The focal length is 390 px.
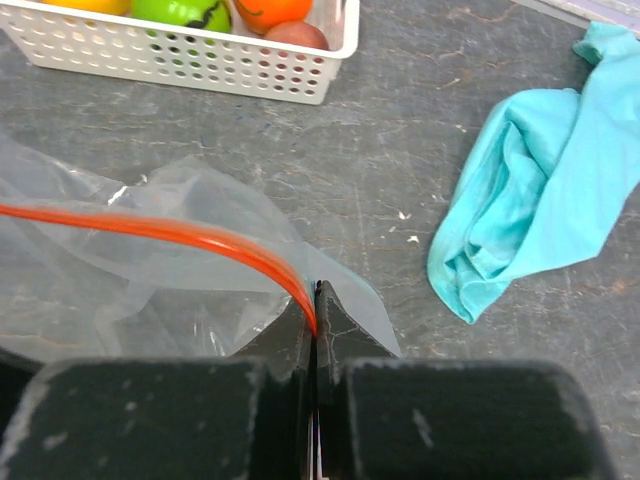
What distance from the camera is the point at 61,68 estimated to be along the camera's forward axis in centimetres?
34.9

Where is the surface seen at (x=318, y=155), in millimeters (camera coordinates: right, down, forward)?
(-1, -83, 379)

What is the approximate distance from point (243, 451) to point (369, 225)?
34.4 cm

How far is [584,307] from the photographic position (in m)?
0.390

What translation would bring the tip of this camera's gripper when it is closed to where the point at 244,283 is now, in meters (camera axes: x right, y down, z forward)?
(-0.063, 0.019, 0.187)

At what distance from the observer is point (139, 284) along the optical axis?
32.0cm

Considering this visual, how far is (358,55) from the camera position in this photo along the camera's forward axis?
1.378 feet

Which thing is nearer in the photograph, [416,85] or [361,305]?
[361,305]

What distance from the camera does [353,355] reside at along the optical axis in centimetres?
8.1

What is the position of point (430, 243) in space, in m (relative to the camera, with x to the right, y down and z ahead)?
(0.107, 0.002, 0.377)

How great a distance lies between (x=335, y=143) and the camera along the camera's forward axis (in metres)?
0.386

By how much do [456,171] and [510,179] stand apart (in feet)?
0.171

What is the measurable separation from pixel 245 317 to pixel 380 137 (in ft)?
0.728

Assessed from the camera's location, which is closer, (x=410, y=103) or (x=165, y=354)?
(x=165, y=354)

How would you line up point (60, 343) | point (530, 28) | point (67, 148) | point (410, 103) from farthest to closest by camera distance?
point (530, 28) → point (410, 103) → point (67, 148) → point (60, 343)

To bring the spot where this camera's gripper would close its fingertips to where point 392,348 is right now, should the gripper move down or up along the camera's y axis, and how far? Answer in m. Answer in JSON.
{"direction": "down", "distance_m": 0.077}

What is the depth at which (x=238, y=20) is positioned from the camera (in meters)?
0.391

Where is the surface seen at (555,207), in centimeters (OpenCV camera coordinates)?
(23.0, -3.3, 37.8)

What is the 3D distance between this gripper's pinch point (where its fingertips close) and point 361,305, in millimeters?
206

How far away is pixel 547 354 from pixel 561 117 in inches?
9.32

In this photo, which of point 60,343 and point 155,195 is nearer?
point 60,343

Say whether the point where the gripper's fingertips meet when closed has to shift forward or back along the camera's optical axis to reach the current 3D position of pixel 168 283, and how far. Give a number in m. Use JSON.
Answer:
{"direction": "forward", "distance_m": 0.175}

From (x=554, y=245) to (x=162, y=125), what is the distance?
388 millimetres

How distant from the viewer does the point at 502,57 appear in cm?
45.8

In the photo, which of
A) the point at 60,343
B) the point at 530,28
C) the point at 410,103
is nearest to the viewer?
the point at 60,343

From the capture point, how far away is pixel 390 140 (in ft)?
1.310

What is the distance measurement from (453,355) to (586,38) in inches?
17.04
